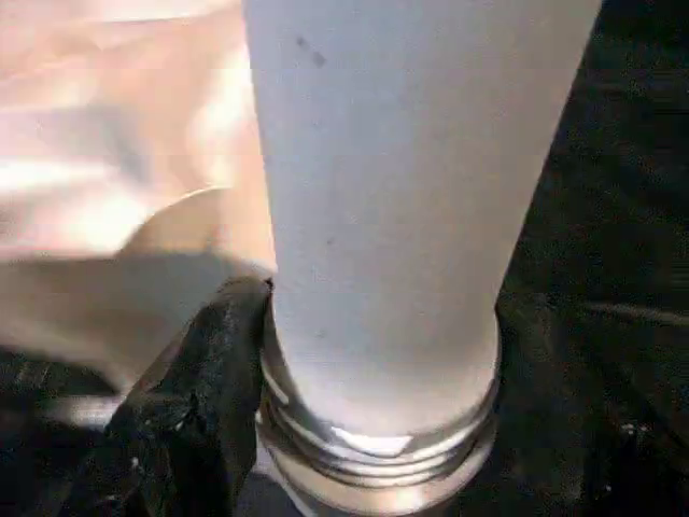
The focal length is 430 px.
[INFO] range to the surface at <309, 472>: 8.8 cm
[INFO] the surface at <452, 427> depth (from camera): 8.1 cm
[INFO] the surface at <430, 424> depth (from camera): 7.9 cm
